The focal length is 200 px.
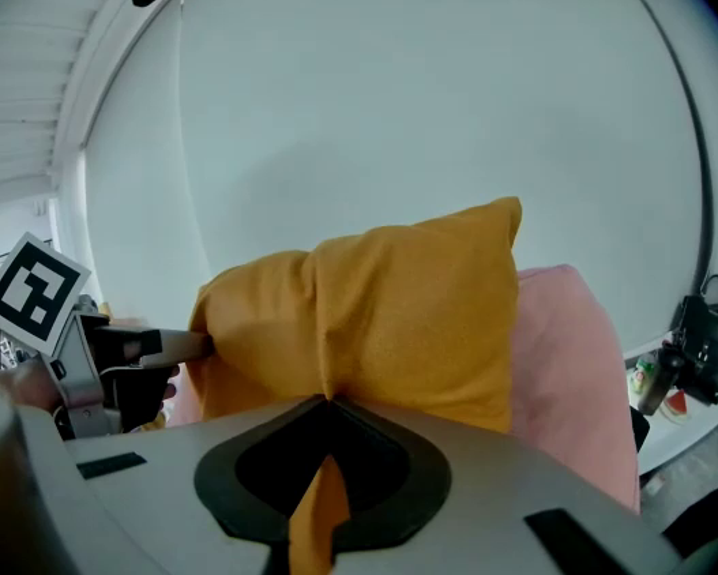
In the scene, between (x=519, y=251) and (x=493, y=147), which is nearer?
(x=493, y=147)

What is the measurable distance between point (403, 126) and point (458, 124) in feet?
0.343

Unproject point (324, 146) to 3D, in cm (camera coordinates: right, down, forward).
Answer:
(-6.5, -29.8, 38.1)

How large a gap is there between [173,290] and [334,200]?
88.1cm

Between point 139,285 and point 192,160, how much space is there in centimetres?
93.3

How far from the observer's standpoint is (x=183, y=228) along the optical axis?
58.5 centimetres

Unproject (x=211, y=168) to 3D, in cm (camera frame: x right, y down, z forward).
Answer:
(-41.1, -34.9, 45.2)

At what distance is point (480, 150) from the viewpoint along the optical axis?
0.327 metres

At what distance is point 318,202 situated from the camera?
0.421 meters

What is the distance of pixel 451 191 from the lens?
0.363m

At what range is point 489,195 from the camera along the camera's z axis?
35.0 centimetres

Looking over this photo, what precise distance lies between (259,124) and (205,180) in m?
0.244

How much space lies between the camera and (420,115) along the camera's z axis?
32.8cm

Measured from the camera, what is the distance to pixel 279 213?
0.447 m

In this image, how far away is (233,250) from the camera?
511 mm

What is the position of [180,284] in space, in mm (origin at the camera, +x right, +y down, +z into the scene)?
(-770, -18, 698)

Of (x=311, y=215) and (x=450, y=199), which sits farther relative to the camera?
(x=311, y=215)

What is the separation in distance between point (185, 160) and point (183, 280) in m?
0.485

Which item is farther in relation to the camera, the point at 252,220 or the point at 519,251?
the point at 252,220

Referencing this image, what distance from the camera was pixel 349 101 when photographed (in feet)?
1.120

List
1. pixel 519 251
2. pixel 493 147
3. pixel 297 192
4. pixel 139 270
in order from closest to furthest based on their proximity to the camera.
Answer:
pixel 493 147, pixel 519 251, pixel 297 192, pixel 139 270

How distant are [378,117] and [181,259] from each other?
0.839m

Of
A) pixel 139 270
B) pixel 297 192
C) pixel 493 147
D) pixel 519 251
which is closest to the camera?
pixel 493 147
